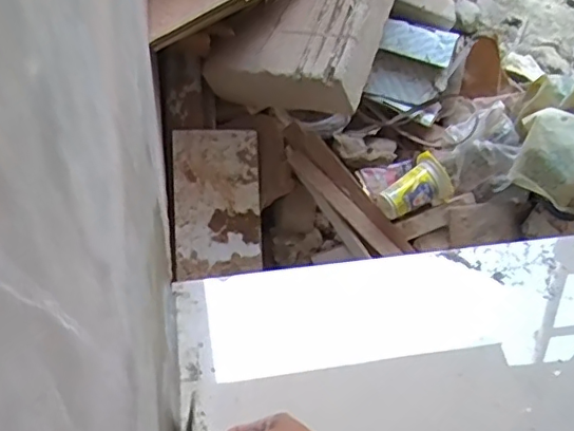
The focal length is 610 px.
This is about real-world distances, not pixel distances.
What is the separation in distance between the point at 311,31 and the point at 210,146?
7.95 inches

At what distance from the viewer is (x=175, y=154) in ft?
2.643

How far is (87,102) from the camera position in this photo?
0.313 meters

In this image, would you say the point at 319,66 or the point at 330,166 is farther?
the point at 330,166

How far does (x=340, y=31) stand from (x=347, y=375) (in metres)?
0.400

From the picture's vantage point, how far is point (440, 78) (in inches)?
34.39

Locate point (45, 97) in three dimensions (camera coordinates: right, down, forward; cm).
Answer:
(-9.2, -4.5, 23.3)

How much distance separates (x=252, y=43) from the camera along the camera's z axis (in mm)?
767

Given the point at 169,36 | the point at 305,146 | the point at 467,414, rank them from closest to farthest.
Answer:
1. the point at 467,414
2. the point at 169,36
3. the point at 305,146

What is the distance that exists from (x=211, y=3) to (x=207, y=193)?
24.3 cm

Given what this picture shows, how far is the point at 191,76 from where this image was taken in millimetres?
826

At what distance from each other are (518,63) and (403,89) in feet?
0.812

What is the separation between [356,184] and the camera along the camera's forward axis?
829 mm

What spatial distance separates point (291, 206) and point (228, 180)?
10.2 cm

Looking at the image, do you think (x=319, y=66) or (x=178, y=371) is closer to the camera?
(x=178, y=371)

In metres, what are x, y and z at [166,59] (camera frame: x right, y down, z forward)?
(-0.166, -0.214, 0.836)

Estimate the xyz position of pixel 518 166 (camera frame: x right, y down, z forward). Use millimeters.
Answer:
(315, -67, 813)

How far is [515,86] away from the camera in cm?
92.6

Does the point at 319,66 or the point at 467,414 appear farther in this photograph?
the point at 319,66

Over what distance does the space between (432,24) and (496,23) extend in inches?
8.91

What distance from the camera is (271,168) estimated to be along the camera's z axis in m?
0.835

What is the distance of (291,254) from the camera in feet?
2.821

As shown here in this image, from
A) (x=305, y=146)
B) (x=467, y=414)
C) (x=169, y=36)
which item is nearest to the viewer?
(x=467, y=414)
